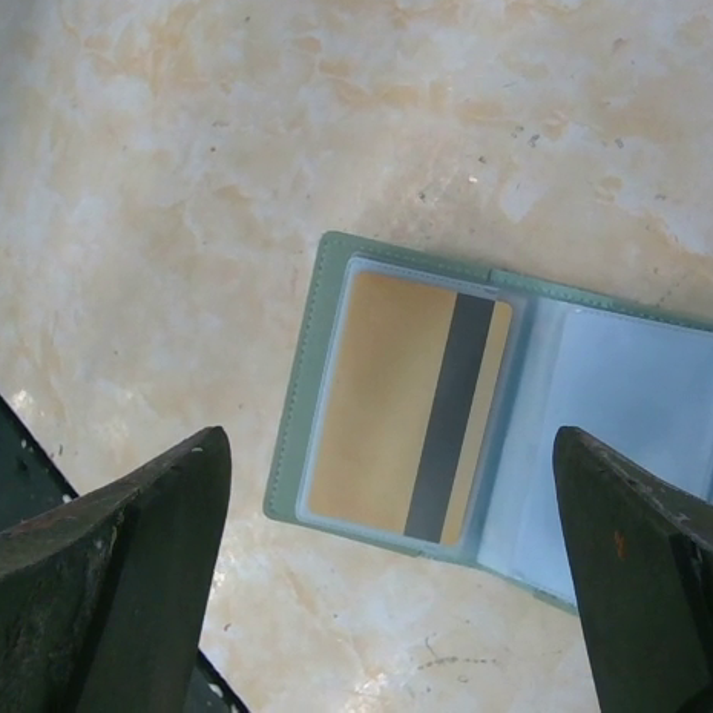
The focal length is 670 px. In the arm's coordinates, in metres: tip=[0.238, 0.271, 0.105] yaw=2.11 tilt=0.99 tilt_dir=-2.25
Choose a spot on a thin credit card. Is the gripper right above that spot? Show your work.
Thin credit card: pixel (425, 333)
Where the gripper would land: (510, 417)
Error right in the image ~ -0.024 m
Error up in the image ~ 0.027 m
Image right, in the arm's axes = (cos(yaw), sin(yaw)) = (cos(2.11), sin(2.11)) = (-0.513, 0.858)
Image up, in the arm's axes = (-sin(yaw), cos(yaw)) = (-0.858, -0.513)
Move = error right * image right + error up * image up = -0.024 * (-0.513, 0.858) + 0.027 * (-0.858, -0.513) = (-0.011, -0.034) m
New position = tip + move = (0.238, 0.271) + (-0.011, -0.034) = (0.227, 0.237) m
Length of the move = sqrt((-0.011)**2 + (-0.034)**2) = 0.036 m
Lined up (within 0.02 m)? 0.036 >= 0.02, so no
